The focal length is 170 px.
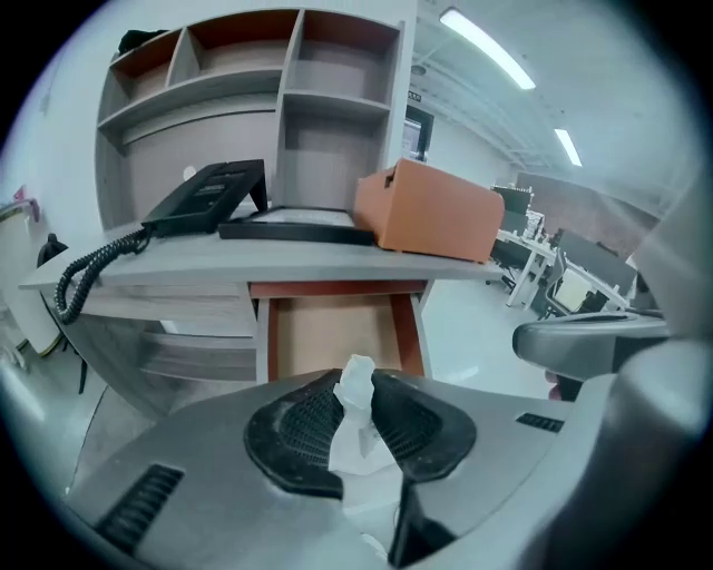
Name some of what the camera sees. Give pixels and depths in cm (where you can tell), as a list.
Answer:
- crumpled white paper [358, 379]
- desk [211, 272]: 9.0 cm
- black telephone [206, 189]
- orange box [428, 212]: 13.4 cm
- drawer [339, 333]: 22.5 cm

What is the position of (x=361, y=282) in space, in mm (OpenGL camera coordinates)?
(6, 2, -179)

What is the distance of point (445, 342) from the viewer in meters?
1.04

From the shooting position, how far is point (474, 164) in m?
2.73

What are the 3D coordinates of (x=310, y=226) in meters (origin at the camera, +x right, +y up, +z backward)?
(-0.040, 0.051, -0.140)

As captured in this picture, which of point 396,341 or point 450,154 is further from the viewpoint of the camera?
point 450,154

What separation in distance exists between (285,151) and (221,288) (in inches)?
17.60

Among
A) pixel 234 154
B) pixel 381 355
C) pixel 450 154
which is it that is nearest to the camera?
pixel 381 355

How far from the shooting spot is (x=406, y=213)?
5.22 inches

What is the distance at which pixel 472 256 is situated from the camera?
16.4 cm

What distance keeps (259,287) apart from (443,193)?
0.19 m

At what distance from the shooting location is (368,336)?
233mm

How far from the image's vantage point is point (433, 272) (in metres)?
0.13

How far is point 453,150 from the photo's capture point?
8.404ft

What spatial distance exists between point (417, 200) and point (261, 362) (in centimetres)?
20.5

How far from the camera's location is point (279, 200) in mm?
388

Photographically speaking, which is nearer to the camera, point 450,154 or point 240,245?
point 240,245
